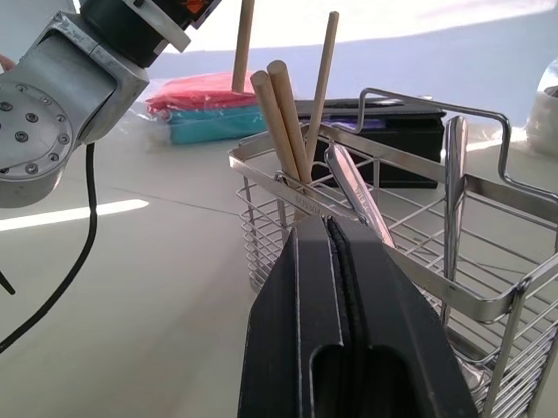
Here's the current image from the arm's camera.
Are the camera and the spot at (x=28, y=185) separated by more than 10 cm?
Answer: yes
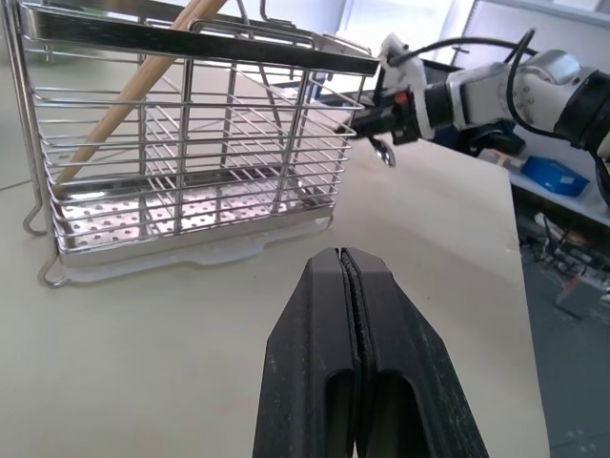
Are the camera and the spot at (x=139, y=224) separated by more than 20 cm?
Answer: yes
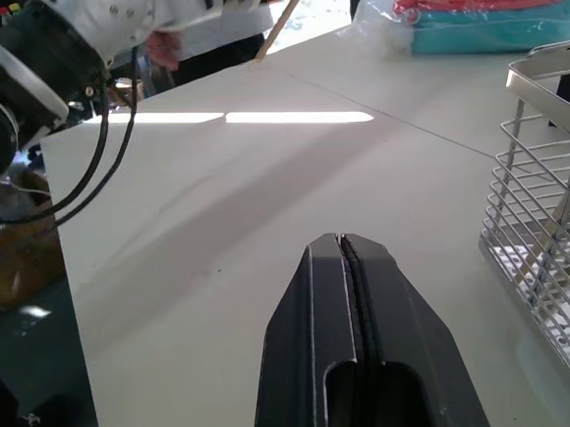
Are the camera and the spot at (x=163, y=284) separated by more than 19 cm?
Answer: yes
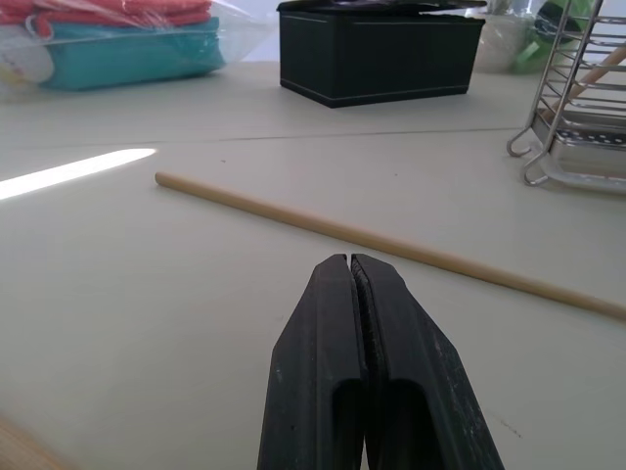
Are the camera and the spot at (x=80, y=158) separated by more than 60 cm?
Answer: no
